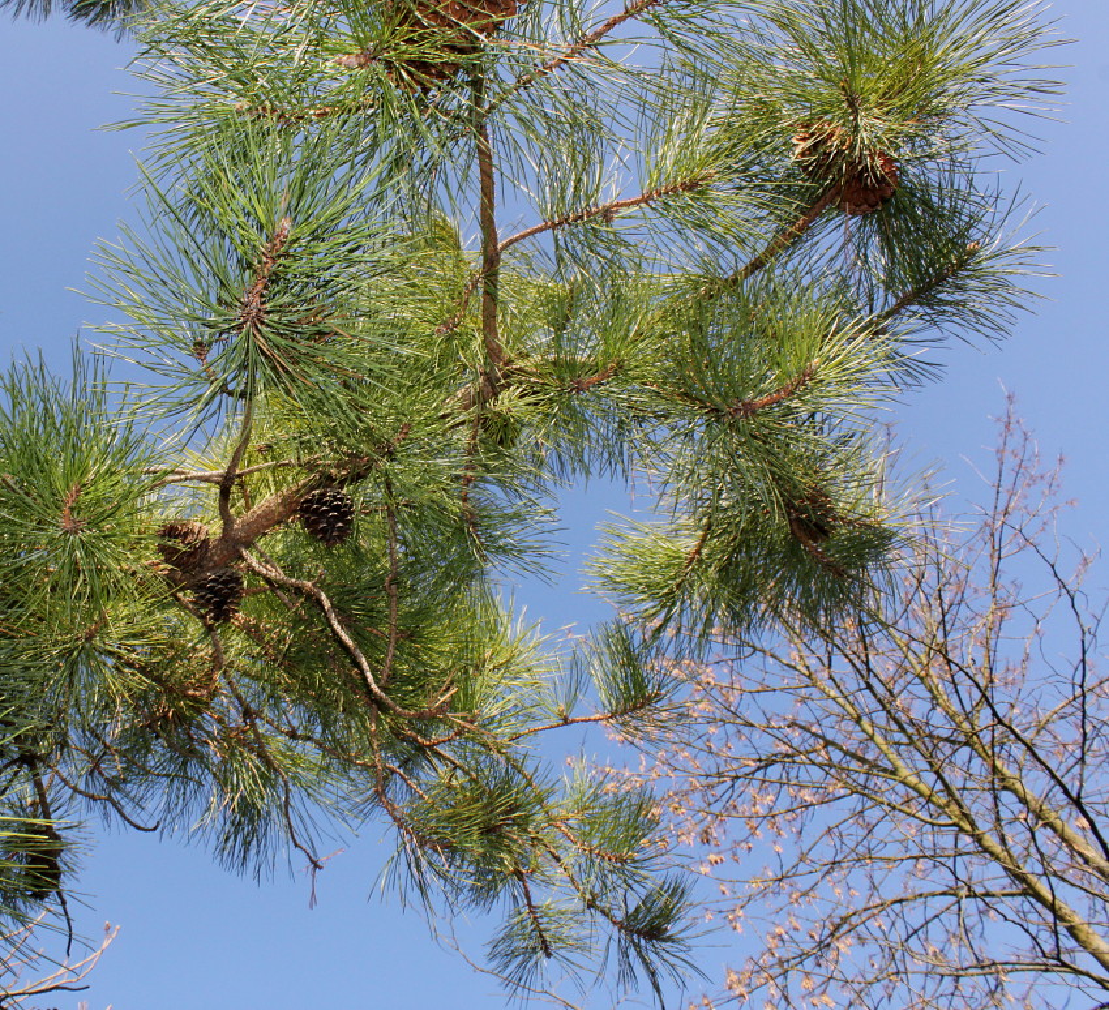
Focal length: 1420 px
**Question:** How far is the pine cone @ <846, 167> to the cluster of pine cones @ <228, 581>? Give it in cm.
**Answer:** 82 centimeters

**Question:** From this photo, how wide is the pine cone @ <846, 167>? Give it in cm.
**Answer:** 7 centimeters

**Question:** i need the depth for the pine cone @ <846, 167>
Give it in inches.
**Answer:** 64 inches

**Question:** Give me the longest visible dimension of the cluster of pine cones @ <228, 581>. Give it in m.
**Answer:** 0.19 meters

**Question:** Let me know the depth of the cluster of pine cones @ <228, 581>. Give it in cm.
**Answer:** 147 centimeters

